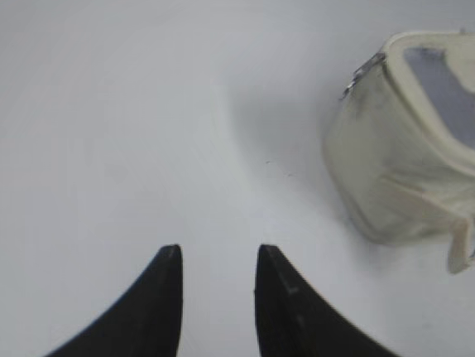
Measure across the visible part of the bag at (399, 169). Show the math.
Real span ≈ 18.8 cm
Endpoints: (399, 35), (399, 242)
Span in the image = 242 - 35 = 207 px
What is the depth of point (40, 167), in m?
0.409
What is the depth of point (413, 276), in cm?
38.8
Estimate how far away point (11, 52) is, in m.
0.495
